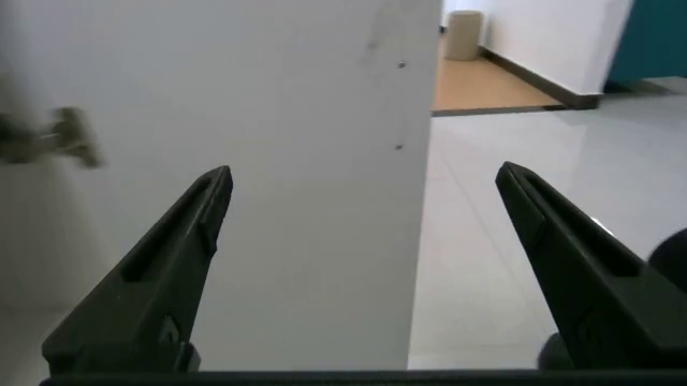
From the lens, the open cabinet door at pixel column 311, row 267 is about 45.9 cm away.
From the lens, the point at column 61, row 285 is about 39.7 cm away.
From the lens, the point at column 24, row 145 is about 31.6 cm away.
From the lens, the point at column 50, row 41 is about 28.8 cm away.
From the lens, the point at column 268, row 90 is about 34.2 cm away.
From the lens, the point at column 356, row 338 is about 55.1 cm away.
